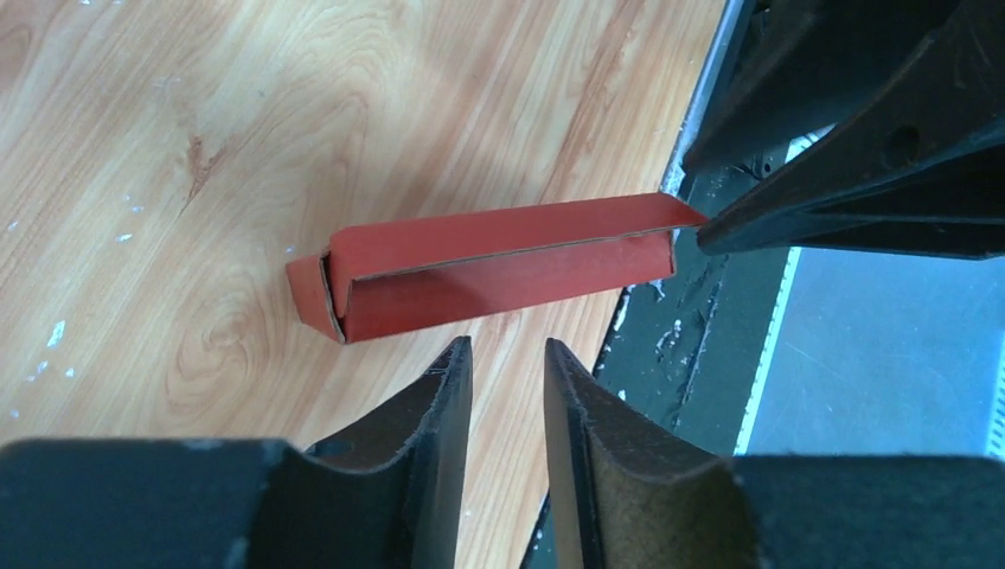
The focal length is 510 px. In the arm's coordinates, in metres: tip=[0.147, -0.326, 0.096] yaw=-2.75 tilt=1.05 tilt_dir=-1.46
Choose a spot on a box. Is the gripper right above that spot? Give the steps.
Box: at (498, 267)
Spot straight below the gripper: (419, 345)
Error right in the picture ≈ -0.002 m
Error up in the picture ≈ 0.025 m
Picture right, in the arm's axes = (cos(yaw), sin(yaw)) = (cos(-2.75), sin(-2.75)) = (-0.924, -0.382)
Picture up, in the arm's axes = (-sin(yaw), cos(yaw)) = (0.382, -0.924)
Move = error right × picture right + error up × picture up = -0.002 × (-0.924, -0.382) + 0.025 × (0.382, -0.924) = (0.011, -0.022) m
New position = tip + move = (0.147, -0.326) + (0.011, -0.022) = (0.158, -0.348) m
Length of the move = √(0.011² + (-0.022)²) = 0.025 m
Lined up (within 0.02 m)? 0.025 ≥ 0.02, so no
